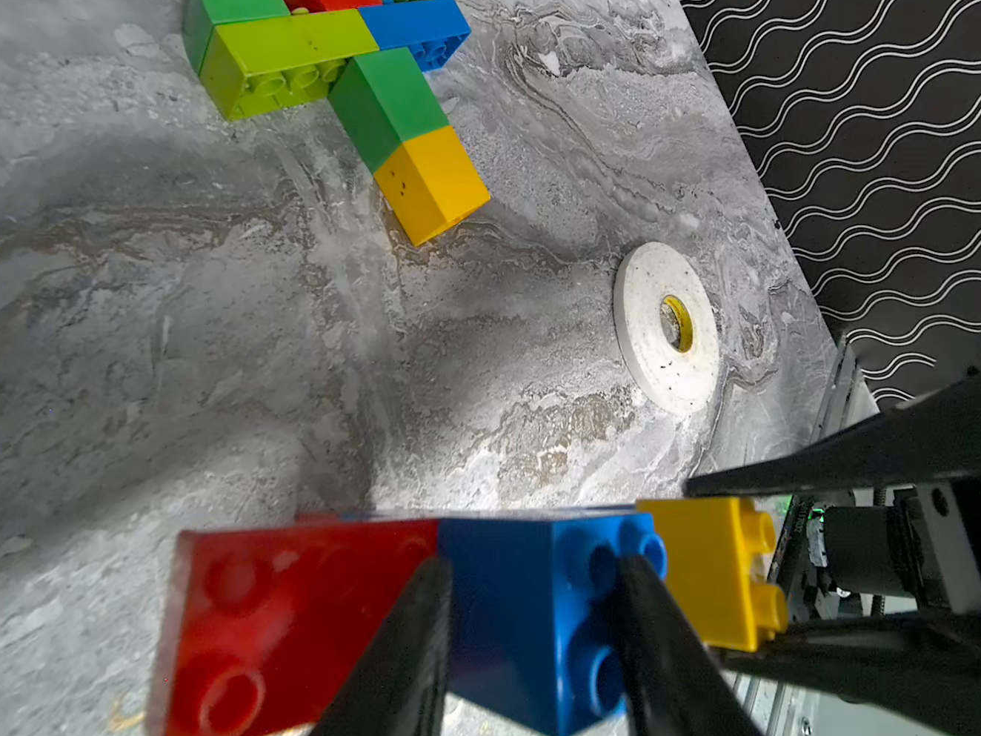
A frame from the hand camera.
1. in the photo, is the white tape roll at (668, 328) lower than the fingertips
no
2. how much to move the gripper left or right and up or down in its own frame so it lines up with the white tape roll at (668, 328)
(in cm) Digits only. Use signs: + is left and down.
[-10.0, 9.6]
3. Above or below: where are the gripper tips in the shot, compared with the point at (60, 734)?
above
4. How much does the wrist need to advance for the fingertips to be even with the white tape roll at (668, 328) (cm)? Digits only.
26.7
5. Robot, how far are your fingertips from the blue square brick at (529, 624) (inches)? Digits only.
0.4
